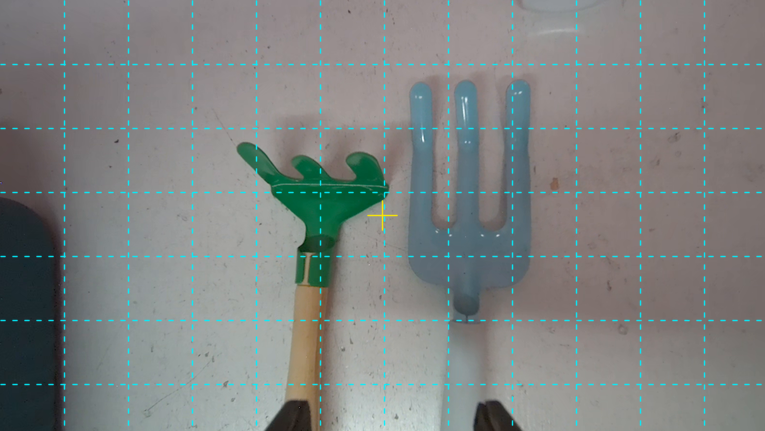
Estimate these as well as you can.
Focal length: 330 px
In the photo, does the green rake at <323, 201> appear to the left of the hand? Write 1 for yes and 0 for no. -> 1
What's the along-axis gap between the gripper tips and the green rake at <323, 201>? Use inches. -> 4.4 inches
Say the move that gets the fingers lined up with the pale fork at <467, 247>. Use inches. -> 1.3 inches to the right and 0.2 inches up
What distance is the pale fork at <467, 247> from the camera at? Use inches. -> 6.8 inches
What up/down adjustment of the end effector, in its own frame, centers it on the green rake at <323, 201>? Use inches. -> 0.8 inches up
